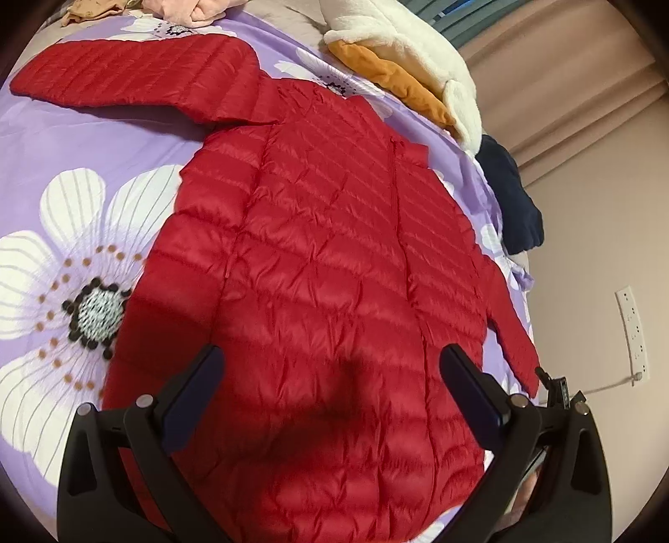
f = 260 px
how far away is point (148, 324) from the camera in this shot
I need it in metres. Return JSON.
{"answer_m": 0.112}

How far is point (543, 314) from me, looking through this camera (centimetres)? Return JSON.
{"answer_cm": 92.5}

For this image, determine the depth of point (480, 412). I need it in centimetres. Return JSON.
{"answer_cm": 6.9}

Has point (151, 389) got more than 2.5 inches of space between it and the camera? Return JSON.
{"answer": true}

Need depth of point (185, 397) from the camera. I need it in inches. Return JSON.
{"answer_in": 2.7}

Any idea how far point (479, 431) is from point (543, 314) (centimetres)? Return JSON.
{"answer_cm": 128.9}

